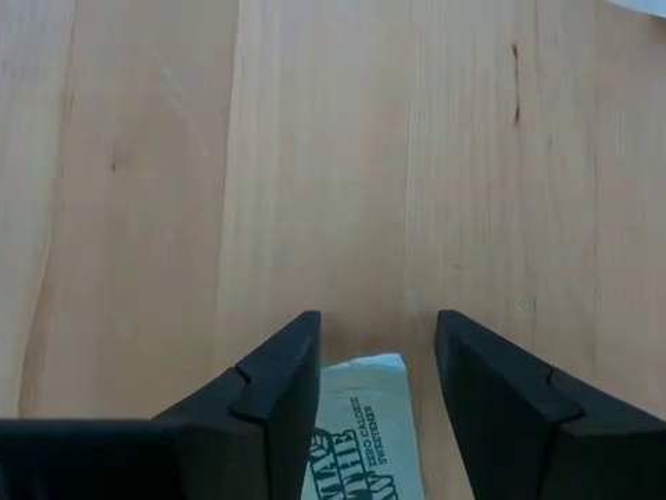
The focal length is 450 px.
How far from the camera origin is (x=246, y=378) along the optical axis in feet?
0.231

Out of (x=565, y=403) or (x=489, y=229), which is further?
(x=489, y=229)

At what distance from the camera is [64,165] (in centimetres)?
11.2

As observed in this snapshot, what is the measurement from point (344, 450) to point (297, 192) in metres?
0.058

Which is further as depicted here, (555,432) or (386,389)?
(386,389)

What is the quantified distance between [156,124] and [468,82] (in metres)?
0.075

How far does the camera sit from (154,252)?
10.6 cm

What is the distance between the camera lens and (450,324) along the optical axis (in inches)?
3.78

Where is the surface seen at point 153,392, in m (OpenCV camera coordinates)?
(-0.041, 0.032, 0.101)

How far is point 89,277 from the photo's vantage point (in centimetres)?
10.9

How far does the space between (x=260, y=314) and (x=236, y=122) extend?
46 millimetres

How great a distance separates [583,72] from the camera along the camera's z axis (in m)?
0.100

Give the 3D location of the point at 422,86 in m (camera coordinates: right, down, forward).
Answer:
(0.020, -0.037, 0.102)

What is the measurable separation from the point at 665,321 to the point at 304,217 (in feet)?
0.269

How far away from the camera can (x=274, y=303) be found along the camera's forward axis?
0.100 meters

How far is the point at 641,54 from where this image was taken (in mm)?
99

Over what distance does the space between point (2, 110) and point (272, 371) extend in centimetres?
10.3

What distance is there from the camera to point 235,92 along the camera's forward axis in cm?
10.8

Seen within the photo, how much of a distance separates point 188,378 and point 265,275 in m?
0.029

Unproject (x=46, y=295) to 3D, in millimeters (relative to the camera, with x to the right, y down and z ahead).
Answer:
(-70, 11, 110)

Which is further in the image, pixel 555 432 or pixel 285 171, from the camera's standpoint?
pixel 285 171
